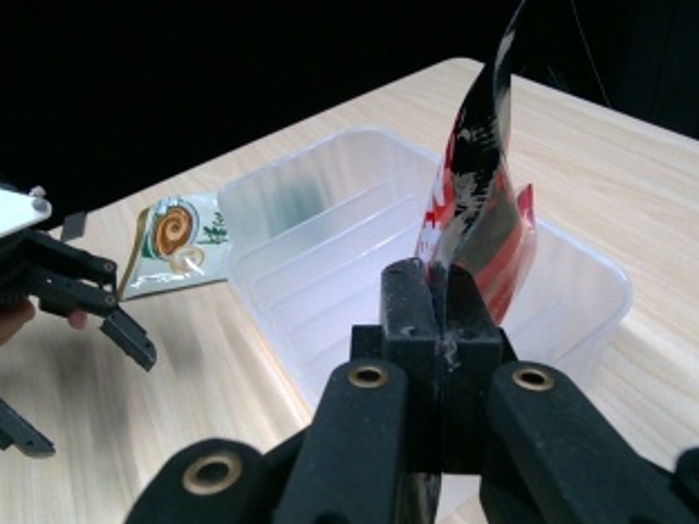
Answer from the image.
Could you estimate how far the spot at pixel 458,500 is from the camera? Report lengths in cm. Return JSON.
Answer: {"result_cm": 24}
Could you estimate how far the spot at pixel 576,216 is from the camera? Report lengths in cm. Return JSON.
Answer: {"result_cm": 38}
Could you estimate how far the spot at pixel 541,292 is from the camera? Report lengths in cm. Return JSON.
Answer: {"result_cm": 27}
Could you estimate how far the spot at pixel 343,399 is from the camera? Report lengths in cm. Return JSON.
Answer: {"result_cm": 6}
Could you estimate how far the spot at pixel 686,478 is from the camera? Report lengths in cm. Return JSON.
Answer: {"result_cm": 5}
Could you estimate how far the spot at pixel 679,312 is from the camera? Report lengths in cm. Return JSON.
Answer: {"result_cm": 30}
